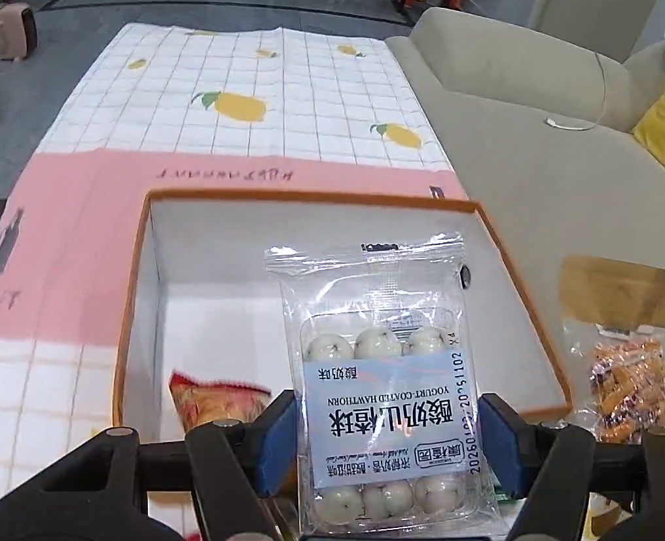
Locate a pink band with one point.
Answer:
[88,232]

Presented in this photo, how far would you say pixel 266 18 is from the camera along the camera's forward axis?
2121 millimetres

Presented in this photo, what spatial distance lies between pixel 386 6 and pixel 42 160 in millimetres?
2591

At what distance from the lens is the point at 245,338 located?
413mm

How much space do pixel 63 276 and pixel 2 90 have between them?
4.762 feet

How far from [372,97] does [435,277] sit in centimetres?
67.4

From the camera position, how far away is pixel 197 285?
17.29 inches

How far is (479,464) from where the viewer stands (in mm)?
128

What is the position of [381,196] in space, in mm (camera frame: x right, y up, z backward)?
(40, 61, -401)

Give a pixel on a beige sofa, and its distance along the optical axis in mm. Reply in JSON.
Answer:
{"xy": [556, 164], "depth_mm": 731}

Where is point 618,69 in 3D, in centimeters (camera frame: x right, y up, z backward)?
(72.8, 54.0, -104.0)

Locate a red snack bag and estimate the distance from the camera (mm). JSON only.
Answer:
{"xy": [216, 400], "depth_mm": 328}

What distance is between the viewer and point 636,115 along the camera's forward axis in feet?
3.243

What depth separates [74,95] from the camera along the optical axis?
2.135 ft

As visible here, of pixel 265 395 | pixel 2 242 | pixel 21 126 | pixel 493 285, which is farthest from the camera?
pixel 21 126

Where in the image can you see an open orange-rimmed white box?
[157, 269]

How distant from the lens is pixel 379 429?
0.133 m

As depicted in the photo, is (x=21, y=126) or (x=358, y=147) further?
(x=21, y=126)

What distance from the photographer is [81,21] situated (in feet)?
5.996

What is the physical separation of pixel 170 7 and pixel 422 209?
226.2 centimetres

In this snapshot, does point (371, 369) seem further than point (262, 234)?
No
